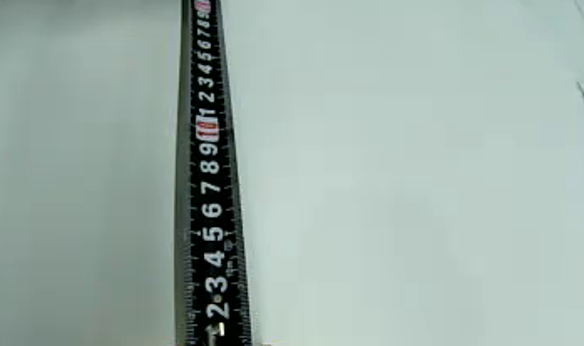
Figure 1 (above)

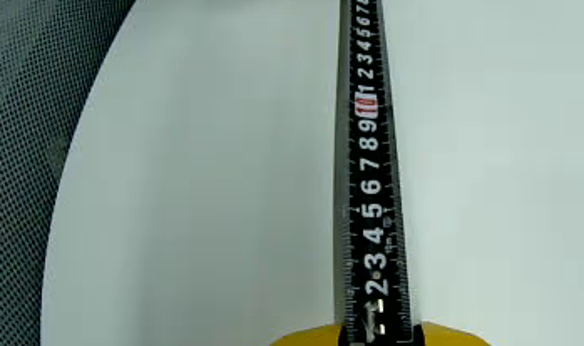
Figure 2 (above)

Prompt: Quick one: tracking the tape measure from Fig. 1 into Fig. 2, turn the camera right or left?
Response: Right.

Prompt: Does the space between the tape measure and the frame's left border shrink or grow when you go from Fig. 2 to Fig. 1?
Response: Shrink.

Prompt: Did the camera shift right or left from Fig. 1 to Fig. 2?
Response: Left.

